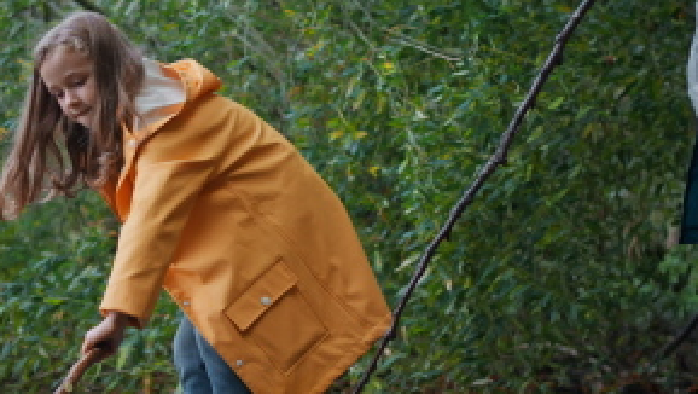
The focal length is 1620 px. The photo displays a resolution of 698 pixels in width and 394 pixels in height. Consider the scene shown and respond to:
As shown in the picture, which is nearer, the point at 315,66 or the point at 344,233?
the point at 344,233

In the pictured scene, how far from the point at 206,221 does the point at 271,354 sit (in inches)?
15.9

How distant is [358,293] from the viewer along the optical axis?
441 cm

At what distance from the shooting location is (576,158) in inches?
239

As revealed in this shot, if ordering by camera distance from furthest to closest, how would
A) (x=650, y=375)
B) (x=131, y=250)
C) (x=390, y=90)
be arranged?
(x=650, y=375), (x=390, y=90), (x=131, y=250)

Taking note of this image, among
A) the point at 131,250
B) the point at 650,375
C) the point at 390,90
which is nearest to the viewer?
the point at 131,250

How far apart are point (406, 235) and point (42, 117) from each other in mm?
1628

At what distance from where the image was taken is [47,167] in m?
4.56

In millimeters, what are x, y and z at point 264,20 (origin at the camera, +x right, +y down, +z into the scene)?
(-340, -709, 6537)

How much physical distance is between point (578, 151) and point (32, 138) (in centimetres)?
230

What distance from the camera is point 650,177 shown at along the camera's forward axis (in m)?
6.60

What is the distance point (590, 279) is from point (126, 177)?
258 cm

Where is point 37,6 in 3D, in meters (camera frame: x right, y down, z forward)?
(-1.38, -0.85, 7.15)

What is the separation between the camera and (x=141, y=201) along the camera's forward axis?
418 cm

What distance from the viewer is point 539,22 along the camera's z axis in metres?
5.92

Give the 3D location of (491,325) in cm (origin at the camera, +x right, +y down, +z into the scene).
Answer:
(52, 47, 604)

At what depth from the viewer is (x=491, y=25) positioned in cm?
585

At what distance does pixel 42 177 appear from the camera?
4559 mm

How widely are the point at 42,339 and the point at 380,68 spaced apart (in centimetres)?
181

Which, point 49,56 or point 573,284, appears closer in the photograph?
point 49,56

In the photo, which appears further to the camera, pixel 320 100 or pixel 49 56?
pixel 320 100

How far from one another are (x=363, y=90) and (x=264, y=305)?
1796mm

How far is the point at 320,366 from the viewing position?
4.34 m
